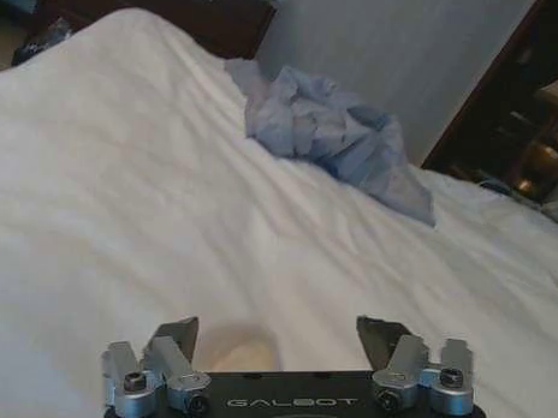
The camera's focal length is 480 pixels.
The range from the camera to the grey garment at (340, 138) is 0.782 m.
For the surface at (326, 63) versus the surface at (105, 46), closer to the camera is the surface at (105, 46).
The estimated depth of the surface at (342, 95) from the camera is 0.955 m.
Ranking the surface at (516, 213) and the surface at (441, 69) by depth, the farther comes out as the surface at (441, 69).
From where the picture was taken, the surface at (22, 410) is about 0.191 m away.
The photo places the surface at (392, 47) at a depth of 3.289 m.
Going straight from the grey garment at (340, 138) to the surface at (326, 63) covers 2.651 m.
